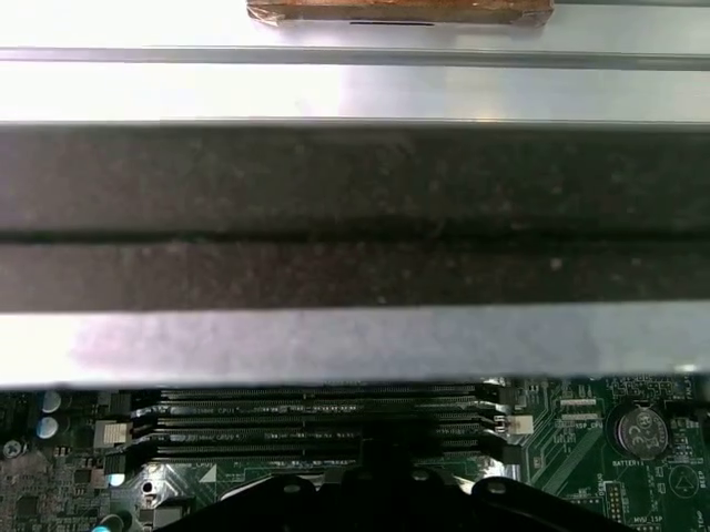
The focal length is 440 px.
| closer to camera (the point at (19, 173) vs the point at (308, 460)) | The point at (19, 173). |
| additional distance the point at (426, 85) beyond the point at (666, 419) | 50 millimeters. |
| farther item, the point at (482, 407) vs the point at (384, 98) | The point at (384, 98). |
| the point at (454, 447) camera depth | 170 millimeters. |
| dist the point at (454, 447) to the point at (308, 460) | 56 millimeters. |
